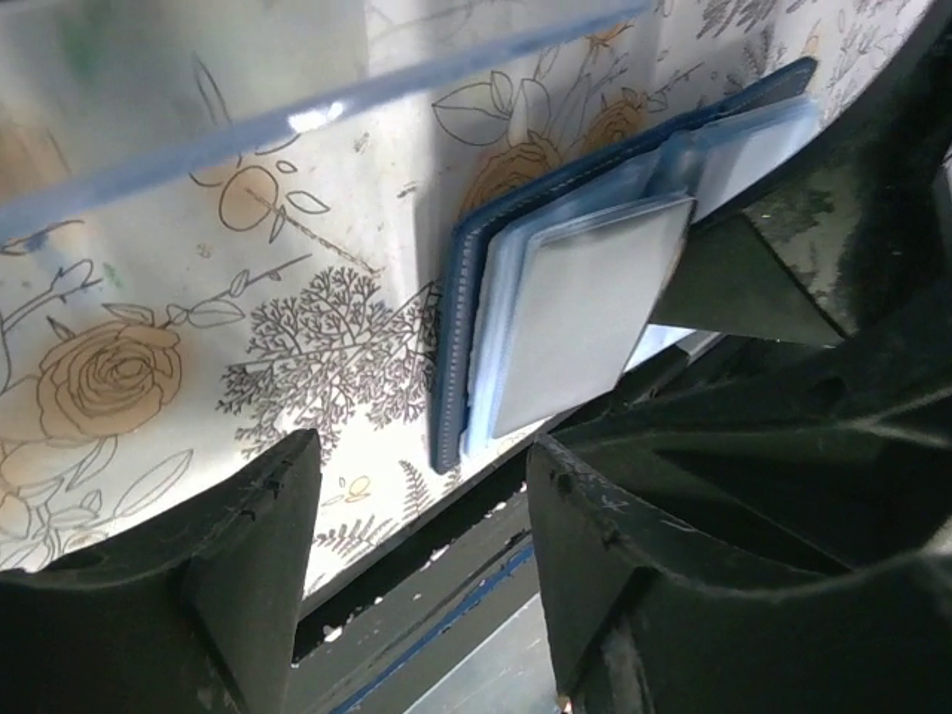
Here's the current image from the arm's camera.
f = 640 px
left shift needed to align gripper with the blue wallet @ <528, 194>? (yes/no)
no

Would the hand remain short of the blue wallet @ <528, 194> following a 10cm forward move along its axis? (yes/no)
no

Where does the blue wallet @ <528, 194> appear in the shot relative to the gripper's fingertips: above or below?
above

